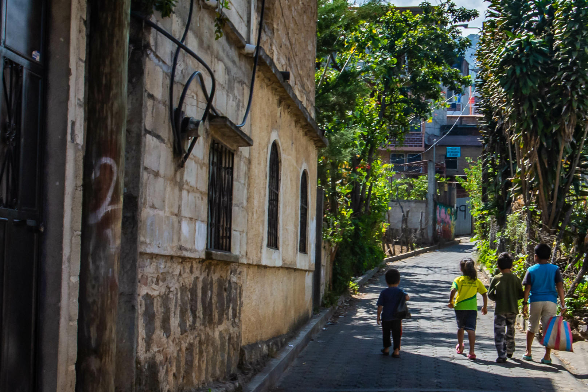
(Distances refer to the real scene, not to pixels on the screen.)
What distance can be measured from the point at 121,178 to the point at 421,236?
4137 cm

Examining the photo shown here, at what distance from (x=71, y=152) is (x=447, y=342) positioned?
9876mm

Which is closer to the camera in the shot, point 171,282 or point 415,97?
point 171,282

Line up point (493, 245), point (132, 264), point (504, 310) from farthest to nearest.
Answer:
point (493, 245), point (504, 310), point (132, 264)

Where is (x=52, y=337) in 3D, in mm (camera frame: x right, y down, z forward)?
(-1251, 739, 4717)

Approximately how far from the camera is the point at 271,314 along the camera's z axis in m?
11.4

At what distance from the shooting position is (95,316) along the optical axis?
491 centimetres

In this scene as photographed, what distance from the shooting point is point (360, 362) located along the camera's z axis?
37.6 feet

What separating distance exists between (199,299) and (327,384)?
2827 millimetres

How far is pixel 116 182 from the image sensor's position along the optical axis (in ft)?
16.4

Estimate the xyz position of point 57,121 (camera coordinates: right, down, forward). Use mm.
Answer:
(-1240, -391, 4780)

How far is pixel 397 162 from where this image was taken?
48.5 metres

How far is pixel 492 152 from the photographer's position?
18347 mm

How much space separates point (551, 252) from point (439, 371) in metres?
3.55

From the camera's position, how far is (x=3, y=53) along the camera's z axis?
4371 mm

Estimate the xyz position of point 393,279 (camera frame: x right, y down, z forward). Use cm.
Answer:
(136, 114, 1190)

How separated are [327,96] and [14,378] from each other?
1637 centimetres

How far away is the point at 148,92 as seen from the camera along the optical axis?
6106 mm

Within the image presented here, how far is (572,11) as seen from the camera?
14089 millimetres

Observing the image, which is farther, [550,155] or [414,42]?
[414,42]

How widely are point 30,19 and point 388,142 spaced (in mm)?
25194

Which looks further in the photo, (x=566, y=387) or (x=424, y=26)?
(x=424, y=26)

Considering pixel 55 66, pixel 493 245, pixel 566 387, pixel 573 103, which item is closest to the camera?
pixel 55 66
